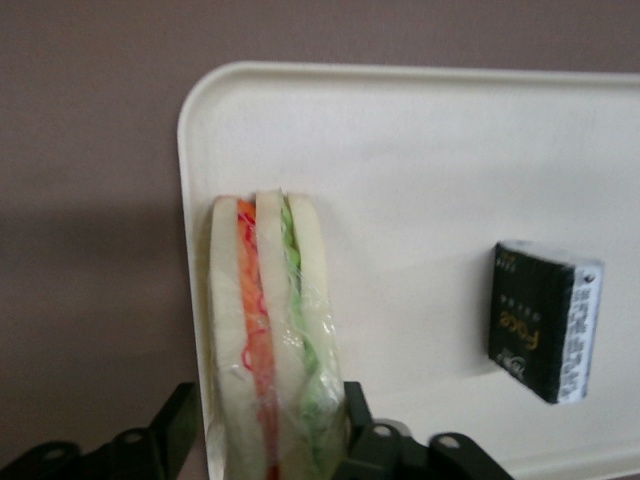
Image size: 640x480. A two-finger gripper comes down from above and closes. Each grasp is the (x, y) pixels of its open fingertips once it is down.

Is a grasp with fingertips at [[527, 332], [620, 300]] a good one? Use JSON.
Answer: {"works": false, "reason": "finger_hits_object"}

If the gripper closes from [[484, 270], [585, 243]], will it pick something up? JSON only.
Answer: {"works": true}

